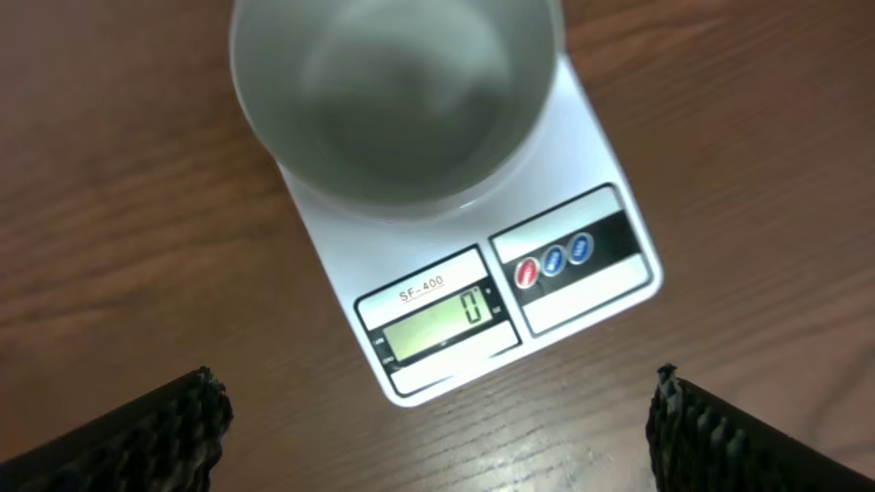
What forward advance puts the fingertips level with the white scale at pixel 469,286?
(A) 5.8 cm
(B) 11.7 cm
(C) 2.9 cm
(B) 11.7 cm
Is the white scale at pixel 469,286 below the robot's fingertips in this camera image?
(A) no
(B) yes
(A) no
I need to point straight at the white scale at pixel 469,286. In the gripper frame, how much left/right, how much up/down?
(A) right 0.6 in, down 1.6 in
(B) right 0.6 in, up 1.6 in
(A) right 0.6 in, down 1.6 in
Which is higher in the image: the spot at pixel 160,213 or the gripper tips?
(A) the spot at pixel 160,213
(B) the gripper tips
(A) the spot at pixel 160,213
